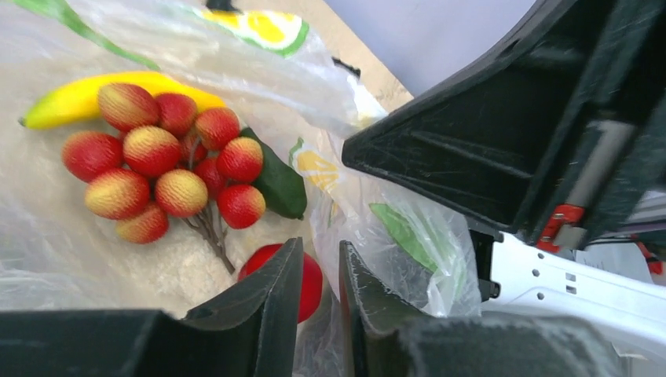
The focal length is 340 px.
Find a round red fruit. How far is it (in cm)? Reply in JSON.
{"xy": [91, 155], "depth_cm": 23.7}
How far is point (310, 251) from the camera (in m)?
0.36
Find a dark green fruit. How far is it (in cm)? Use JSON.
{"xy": [278, 184], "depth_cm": 30.6}
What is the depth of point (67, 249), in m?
0.26
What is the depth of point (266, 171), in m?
0.30
